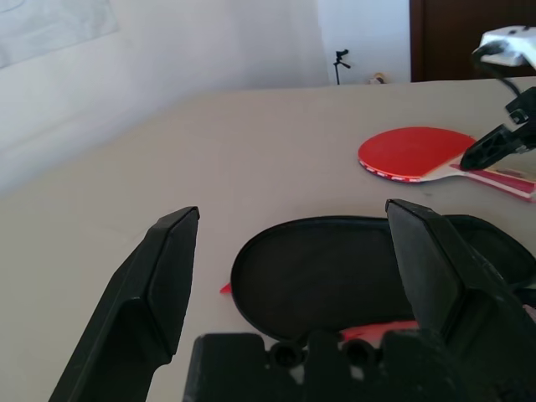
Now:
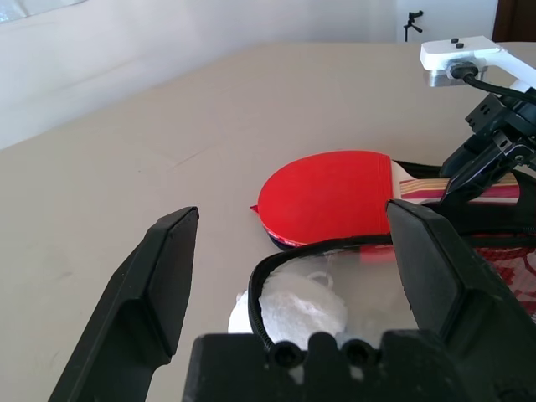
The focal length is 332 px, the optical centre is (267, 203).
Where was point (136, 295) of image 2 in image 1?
on the gripper
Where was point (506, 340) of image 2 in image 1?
on the gripper
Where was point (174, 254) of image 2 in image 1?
on the gripper
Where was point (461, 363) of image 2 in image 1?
on the gripper
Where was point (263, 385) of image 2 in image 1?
on the gripper
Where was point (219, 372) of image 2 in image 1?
on the gripper
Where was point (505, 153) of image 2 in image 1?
moved
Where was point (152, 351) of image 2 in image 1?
on the gripper
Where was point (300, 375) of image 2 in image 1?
on the gripper
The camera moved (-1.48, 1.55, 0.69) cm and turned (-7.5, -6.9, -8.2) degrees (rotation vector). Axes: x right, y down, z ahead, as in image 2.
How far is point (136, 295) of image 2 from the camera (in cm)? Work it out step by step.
In image 1: it moves with the camera, so can't triangulate
Depth ≈ 7.6 cm
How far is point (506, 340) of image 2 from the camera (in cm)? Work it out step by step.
In image 1: it moves with the camera, so can't triangulate
Depth ≈ 6.8 cm
